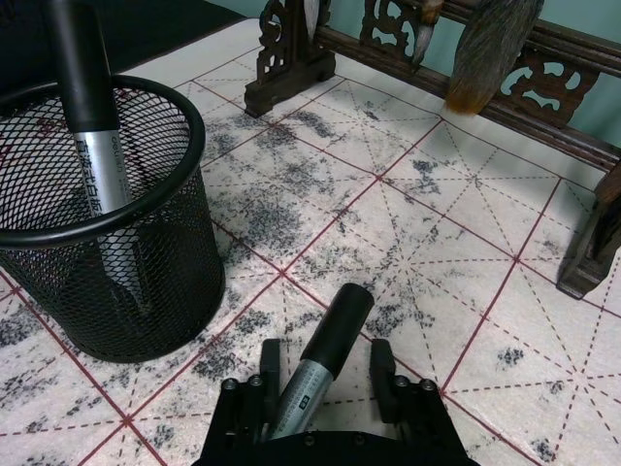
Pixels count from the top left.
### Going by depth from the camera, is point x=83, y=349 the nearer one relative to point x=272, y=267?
yep

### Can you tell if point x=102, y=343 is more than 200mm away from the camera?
nope

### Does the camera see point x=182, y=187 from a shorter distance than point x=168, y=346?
yep

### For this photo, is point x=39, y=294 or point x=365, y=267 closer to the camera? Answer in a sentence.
Point x=39, y=294 and point x=365, y=267 differ in depth, and the closer of them is point x=39, y=294.

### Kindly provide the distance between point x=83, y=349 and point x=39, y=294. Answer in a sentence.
Point x=83, y=349 and point x=39, y=294 sit about 49mm from each other.

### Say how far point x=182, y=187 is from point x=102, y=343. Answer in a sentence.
The 3D distance between point x=182, y=187 and point x=102, y=343 comes to 85mm.

